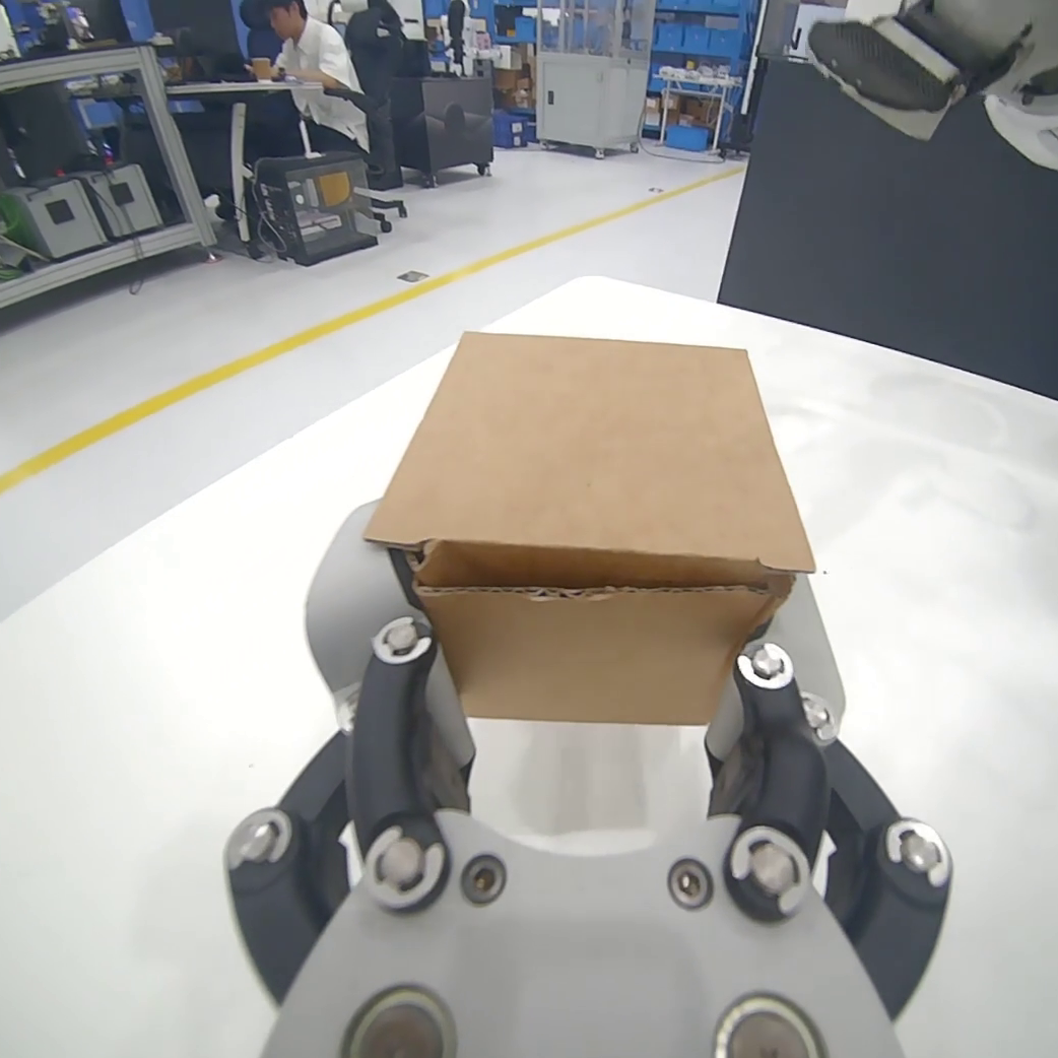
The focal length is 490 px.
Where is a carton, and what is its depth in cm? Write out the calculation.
Pixel: (594, 528)
Edge pixels: (368, 520), (807, 541)
Apparent size = √((807 − 368)² + (541 − 520)²) = 440 px
Actual size ≈ 8.5 cm
Depth = focal length × actual size / apparent size = 490 × 8.5 / 440 = 9.5 cm
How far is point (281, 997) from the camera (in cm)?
5.6
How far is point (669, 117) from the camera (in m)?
5.602
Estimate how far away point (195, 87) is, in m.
1.853
